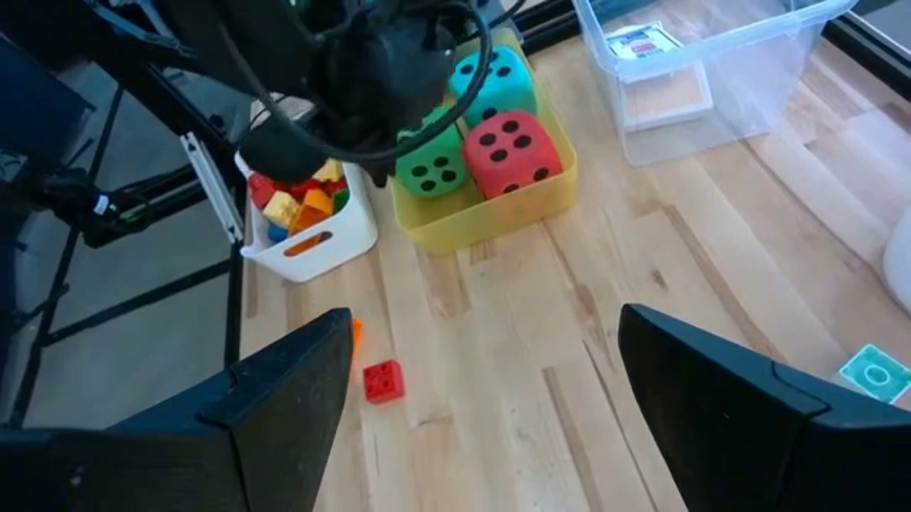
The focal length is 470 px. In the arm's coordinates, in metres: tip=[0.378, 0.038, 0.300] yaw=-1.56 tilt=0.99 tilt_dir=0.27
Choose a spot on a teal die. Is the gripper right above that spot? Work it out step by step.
Teal die: at (497, 90)
Where the gripper would land: (617, 487)
Gap right in the image: about -0.046 m
Gap up in the image: about 0.378 m
Image right, in the arm's axes = (cos(yaw), sin(yaw)) = (cos(-1.56), sin(-1.56)) = (0.011, -1.000)
Image up, in the arm's axes = (-sin(yaw), cos(yaw)) = (1.000, 0.011)
Move = gap right * image right + gap up * image up = -0.046 * (0.011, -1.000) + 0.378 * (1.000, 0.011) = (0.377, 0.050) m
New position = tip + move = (0.378, 0.038) + (0.377, 0.050) = (0.755, 0.088) m
Length of the move = sqrt(0.377^2 + 0.050^2) = 0.380 m
Lined up (within 0.02 m)? 0.380 >= 0.02, so no
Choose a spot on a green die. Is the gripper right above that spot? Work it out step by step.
Green die: at (432, 162)
Where the gripper would land: (617, 487)
Gap right in the image: about -0.128 m
Gap up in the image: about 0.313 m
Image right, in the arm's axes = (cos(yaw), sin(yaw)) = (cos(-1.56), sin(-1.56)) = (0.011, -1.000)
Image up, in the arm's axes = (-sin(yaw), cos(yaw)) = (1.000, 0.011)
Move = gap right * image right + gap up * image up = -0.128 * (0.011, -1.000) + 0.313 * (1.000, 0.011) = (0.312, 0.131) m
New position = tip + move = (0.378, 0.038) + (0.312, 0.131) = (0.690, 0.169) m
Length of the move = sqrt(0.312^2 + 0.131^2) = 0.338 m
Lined up (within 0.02 m)? 0.338 >= 0.02, so no
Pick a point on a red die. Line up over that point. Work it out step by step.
Red die: at (504, 150)
Where the gripper would land: (617, 487)
Gap right in the image: about -0.043 m
Gap up in the image: about 0.283 m
Image right, in the arm's axes = (cos(yaw), sin(yaw)) = (cos(-1.56), sin(-1.56)) = (0.011, -1.000)
Image up, in the arm's axes = (-sin(yaw), cos(yaw)) = (1.000, 0.011)
Move = gap right * image right + gap up * image up = -0.043 * (0.011, -1.000) + 0.283 * (1.000, 0.011) = (0.283, 0.046) m
New position = tip + move = (0.378, 0.038) + (0.283, 0.046) = (0.661, 0.084) m
Length of the move = sqrt(0.283^2 + 0.046^2) = 0.287 m
Lined up before moving (within 0.02 m)? 0.287 >= 0.02, so no
